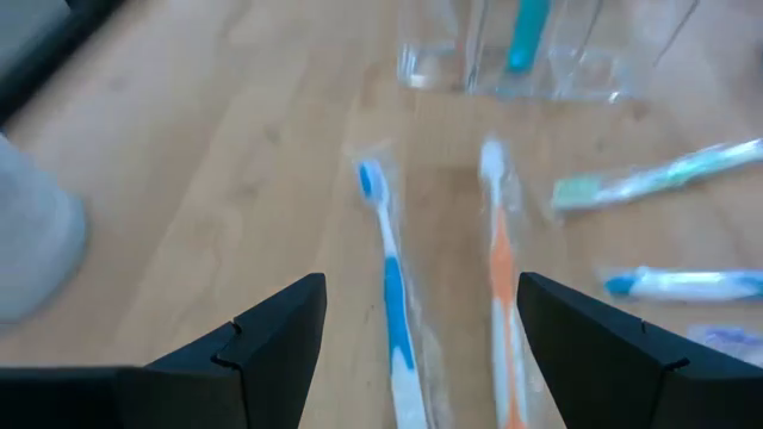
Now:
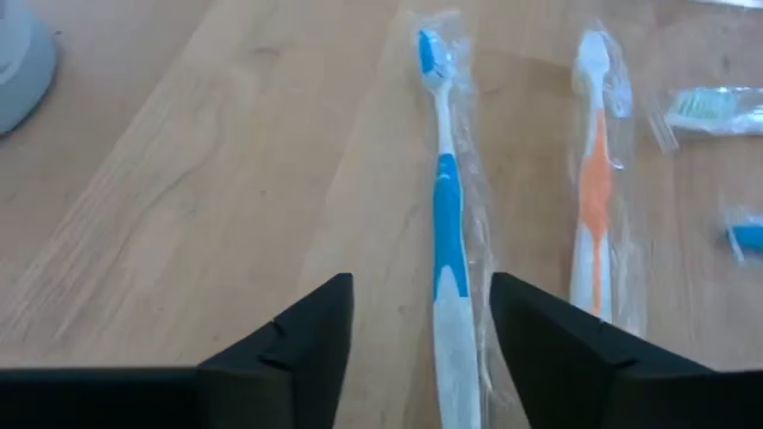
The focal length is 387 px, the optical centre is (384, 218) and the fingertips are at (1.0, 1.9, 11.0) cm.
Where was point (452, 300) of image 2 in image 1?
[403, 372]
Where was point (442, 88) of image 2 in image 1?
[382, 206]
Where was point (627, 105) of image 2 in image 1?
[518, 200]
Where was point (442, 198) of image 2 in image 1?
[390, 293]
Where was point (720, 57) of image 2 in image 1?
[594, 142]
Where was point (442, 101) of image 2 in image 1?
[383, 215]
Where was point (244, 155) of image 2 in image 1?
[239, 278]
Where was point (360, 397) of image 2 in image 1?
out of view
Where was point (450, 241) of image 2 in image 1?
[398, 326]
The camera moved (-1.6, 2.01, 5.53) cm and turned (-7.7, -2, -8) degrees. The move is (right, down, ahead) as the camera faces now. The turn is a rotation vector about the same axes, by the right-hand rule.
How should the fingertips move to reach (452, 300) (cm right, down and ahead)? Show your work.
Same point in image 1: (403, 372)
Lens distortion: small
Without the rotation = (403, 372) rotated by (7.7, 2, 8) degrees = (398, 317)
Disparity in x = 398 - 452 = -54 px
Pixels from centre = 398 - 384 = 14 px
Depth = (focal length * move right - pixels from centre * move ahead) / disparity = (387 * (-1.6) - 14 * 5.53) / (-54) = (-619.2 - 77.42) / (-54) = -696.62 / (-54) = 12.9 cm
Right of the camera = (x - centre x) * depth / focal length = (452 - 384) * 12.9 / 387 = 2.3 cm
Down from the camera = (y - centre y) * depth / focal length = (300 - 218) * 12.9 / 387 = 2.7 cm
From the fingertips = (right, down, depth) - fingertips = (2.3, 2.7, 12.9) - (1.0, 1.9, 11.0) = (1.3, 0.8, 1.9) cm
Would the fingertips close on that exact spot? no
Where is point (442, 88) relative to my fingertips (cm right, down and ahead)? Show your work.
Same point in image 1: (382, 206)
Lens distortion: small
Without the rotation = (382, 206) rotated by (7.7, 2, 8) degrees = (401, 154)
Disparity in y = 154 - 88 = 66 px
Pixels from centre = 154 - 218 = -64 px
Depth = (focal length * move down - pixels from centre * move ahead) / disparity = (387 * 2.01 - (-64) * 5.53) / 66 = (777.87 - (-353.92)) / 66 = 1131.79 / 66 = 17.1 cm
Right of the camera = (x - centre x) * depth / focal length = (442 - 384) * 17.1 / 387 = 2.6 cm
Down from the camera = (y - centre y) * depth / focal length = (88 - 218) * 17.1 / 387 = -5.7 cm
From the fingertips = (right, down, depth) - fingertips = (2.6, -5.7, 17.1) - (1.0, 1.9, 11.0) = (1.6, -7.6, 6.1) cm
Would the fingertips close on that exact spot? no
